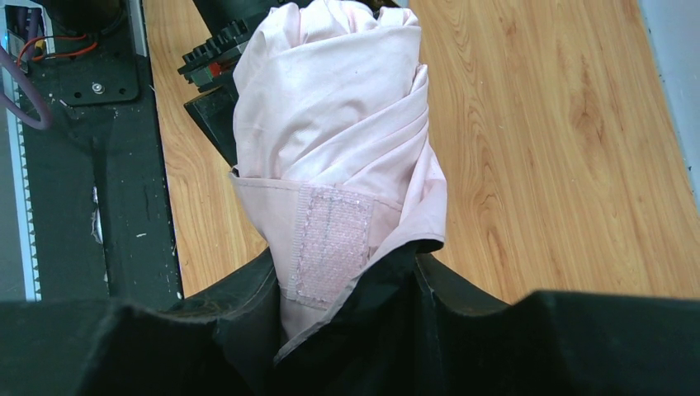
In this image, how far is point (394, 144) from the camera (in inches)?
3.86

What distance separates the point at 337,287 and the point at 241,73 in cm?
6.6

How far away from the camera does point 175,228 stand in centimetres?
36.1

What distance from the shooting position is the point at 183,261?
35.8 centimetres

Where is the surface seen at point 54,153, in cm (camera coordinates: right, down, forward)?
(-28.4, -4.1, 34.0)

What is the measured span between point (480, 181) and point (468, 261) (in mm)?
103

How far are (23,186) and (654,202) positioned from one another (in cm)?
76.7

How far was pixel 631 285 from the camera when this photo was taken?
476 millimetres

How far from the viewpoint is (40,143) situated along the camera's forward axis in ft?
1.11

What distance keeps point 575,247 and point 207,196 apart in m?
0.46

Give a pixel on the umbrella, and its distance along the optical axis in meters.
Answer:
(331, 107), 0.091 meters

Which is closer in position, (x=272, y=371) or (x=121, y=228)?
(x=272, y=371)

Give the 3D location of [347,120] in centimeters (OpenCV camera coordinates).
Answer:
(0.0, -1.9, 9.1)

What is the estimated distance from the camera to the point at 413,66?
103mm

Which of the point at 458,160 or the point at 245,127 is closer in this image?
the point at 245,127

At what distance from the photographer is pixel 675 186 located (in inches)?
20.30

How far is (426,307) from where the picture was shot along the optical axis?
0.253 feet

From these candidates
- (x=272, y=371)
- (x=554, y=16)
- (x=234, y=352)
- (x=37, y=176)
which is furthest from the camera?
(x=554, y=16)
